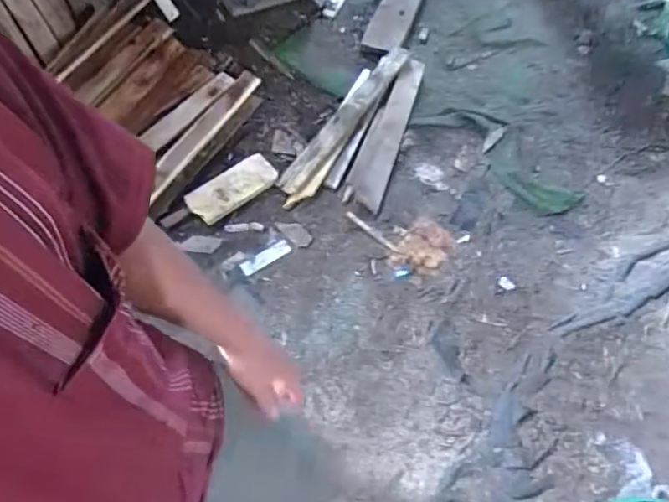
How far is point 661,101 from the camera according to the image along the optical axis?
6.294ft

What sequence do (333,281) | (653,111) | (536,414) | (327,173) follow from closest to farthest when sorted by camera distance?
1. (536,414)
2. (333,281)
3. (327,173)
4. (653,111)

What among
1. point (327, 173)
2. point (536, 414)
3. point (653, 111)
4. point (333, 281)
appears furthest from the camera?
point (653, 111)

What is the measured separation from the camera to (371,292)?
5.021 feet

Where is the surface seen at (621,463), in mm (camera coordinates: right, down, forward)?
(722, 535, 1250)

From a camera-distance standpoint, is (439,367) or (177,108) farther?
(177,108)

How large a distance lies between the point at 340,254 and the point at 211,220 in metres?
0.417

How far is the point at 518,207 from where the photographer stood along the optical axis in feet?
5.521

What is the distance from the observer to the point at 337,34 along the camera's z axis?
205.6 centimetres

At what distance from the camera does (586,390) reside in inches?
53.01

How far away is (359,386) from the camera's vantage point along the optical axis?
1400 mm

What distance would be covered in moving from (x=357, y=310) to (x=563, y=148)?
3.121ft

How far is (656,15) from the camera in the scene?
2.150 m

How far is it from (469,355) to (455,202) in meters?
0.539

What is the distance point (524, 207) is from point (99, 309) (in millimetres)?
1593

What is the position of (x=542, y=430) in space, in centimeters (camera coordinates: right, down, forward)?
(54.5, 46.8, 130.9)

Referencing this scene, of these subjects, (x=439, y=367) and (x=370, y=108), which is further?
(x=370, y=108)

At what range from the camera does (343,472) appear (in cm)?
127.9

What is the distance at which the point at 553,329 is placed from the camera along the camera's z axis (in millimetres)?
1452

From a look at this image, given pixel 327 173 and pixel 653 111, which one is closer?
pixel 327 173

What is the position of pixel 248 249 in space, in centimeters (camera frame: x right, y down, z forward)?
(-26.4, -0.5, 159.0)

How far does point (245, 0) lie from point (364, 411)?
5.402 feet

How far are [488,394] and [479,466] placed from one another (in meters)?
0.189
